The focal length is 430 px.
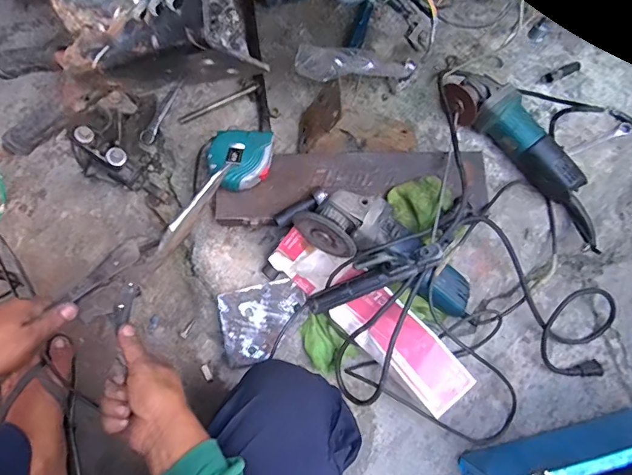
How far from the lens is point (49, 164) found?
76.5 cm

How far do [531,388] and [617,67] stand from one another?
63.9 cm

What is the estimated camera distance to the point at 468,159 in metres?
0.698

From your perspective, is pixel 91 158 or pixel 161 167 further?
pixel 161 167

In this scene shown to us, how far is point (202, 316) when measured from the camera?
27.89 inches

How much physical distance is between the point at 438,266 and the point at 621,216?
1.443ft

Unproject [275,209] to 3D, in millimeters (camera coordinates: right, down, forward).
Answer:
(-64, -44, 673)

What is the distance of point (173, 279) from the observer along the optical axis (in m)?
0.722

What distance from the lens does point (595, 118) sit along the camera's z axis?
0.803 meters

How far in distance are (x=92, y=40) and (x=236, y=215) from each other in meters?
0.383

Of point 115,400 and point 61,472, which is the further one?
point 61,472

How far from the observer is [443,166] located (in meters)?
0.688

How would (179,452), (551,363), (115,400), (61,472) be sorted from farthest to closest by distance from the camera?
(551,363)
(61,472)
(115,400)
(179,452)

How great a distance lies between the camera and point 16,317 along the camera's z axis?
439mm

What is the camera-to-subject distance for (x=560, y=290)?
755 mm

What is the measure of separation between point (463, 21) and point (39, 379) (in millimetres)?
975

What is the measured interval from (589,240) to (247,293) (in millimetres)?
562

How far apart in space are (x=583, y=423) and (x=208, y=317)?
2.069ft

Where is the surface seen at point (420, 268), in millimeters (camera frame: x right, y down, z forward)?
(140, 41, 577)

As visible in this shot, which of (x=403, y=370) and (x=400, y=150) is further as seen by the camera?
(x=400, y=150)

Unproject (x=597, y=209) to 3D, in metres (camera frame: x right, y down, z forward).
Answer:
(0.502, -0.049, 0.762)

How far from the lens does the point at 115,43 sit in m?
0.279

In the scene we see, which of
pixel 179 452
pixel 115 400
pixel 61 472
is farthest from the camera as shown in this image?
pixel 61 472
